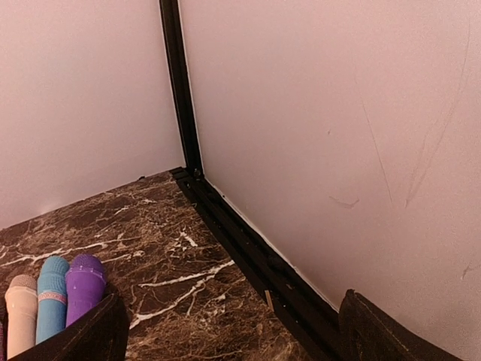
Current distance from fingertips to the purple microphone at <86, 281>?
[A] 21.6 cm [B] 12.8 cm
A
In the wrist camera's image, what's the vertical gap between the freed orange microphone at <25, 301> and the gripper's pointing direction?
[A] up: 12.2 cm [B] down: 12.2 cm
B
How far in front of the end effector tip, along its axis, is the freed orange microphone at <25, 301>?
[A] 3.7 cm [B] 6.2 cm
B
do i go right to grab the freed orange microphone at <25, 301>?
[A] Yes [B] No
B
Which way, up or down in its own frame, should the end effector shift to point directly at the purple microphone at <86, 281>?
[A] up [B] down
B
